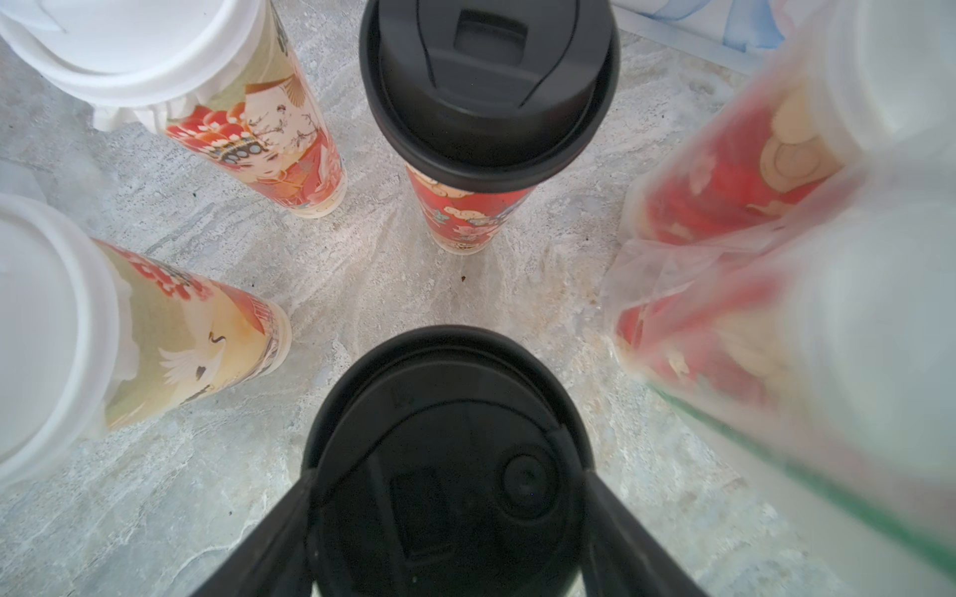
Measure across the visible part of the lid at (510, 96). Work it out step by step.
Actual size ~ 8.2 cm
Edge pixels: (367, 96), (612, 96)
Size in the image = 612 - 367 = 245 px
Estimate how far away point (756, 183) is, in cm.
16.5
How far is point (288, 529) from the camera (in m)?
0.07
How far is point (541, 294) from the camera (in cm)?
28.2
